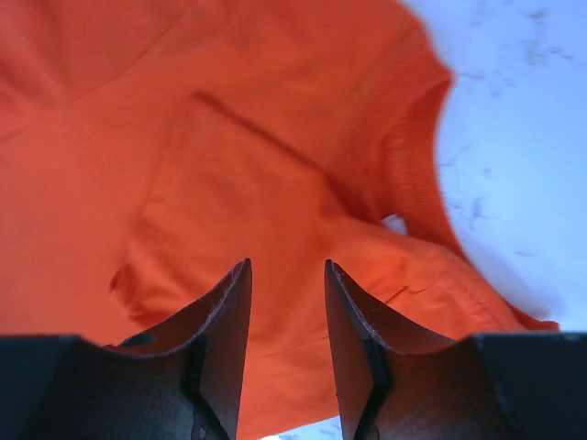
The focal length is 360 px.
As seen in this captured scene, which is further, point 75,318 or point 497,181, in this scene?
point 75,318

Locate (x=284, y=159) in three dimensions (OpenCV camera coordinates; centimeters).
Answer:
(-0.4, -3.5, 20.8)

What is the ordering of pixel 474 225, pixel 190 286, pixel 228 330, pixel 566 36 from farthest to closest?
pixel 190 286 → pixel 474 225 → pixel 566 36 → pixel 228 330

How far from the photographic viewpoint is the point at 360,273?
0.201m

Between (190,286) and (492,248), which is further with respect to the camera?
(190,286)

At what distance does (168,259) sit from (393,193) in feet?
0.498

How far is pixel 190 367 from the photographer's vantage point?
6.1 cm

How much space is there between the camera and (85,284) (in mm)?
261

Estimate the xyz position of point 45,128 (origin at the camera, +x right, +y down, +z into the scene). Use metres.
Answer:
(-0.156, -0.058, 0.224)

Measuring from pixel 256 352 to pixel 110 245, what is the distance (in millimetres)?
125

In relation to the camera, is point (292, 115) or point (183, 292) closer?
point (292, 115)

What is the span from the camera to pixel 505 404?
0.031 m

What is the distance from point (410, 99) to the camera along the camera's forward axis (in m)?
0.185

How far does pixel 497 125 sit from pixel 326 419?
223 millimetres

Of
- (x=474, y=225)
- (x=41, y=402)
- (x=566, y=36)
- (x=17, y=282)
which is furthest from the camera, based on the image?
(x=17, y=282)

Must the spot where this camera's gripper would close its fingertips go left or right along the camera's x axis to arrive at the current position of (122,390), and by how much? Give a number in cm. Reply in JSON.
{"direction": "left", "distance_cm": 1.9}

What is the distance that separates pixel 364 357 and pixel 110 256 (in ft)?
0.750

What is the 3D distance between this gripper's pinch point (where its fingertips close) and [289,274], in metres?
0.081

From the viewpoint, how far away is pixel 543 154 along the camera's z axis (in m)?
0.189

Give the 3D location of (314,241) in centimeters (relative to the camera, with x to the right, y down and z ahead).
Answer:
(1.4, 1.3, 21.8)

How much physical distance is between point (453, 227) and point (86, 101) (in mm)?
232

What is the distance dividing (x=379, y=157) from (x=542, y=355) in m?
0.174

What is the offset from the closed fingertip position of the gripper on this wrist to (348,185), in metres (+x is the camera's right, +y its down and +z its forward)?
(0.034, -0.041, 0.055)

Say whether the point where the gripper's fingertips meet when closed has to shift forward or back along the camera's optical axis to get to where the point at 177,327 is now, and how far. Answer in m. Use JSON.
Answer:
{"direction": "back", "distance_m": 0.066}

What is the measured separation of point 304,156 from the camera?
8.12 inches

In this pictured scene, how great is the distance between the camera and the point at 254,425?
0.930ft

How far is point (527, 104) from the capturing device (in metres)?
0.182
